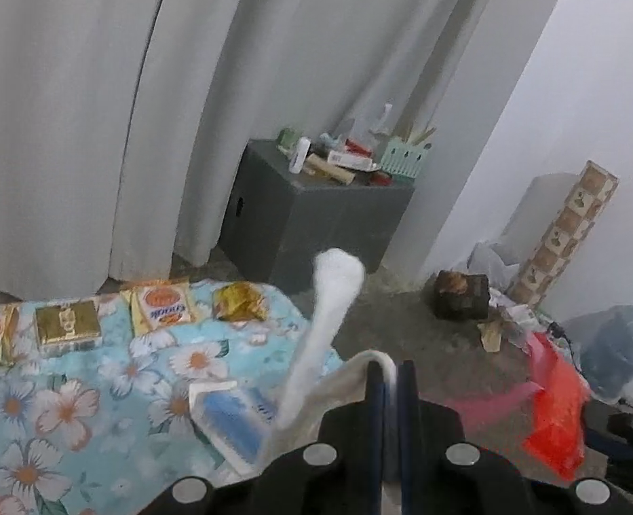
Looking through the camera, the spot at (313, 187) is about 115.0 centimetres away.
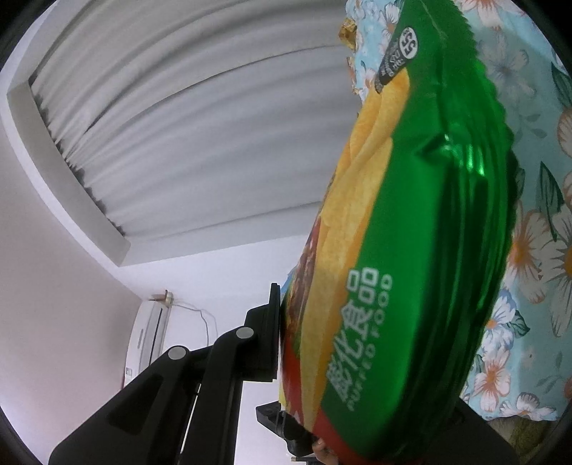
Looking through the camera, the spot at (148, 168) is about 119.1 centimetres away.
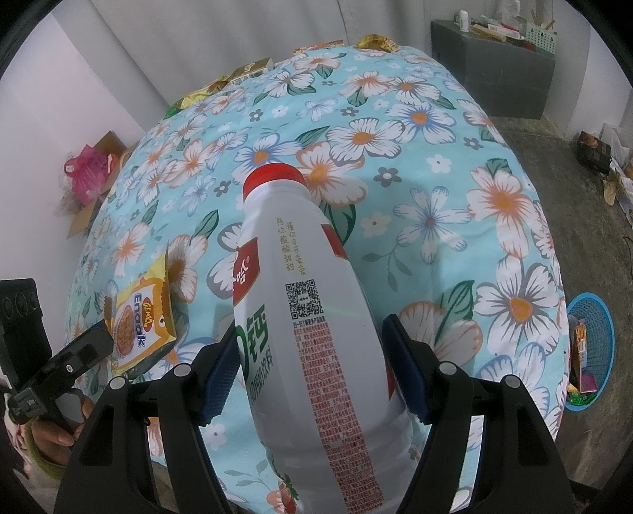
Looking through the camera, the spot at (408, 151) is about 16.9 centimetres away.
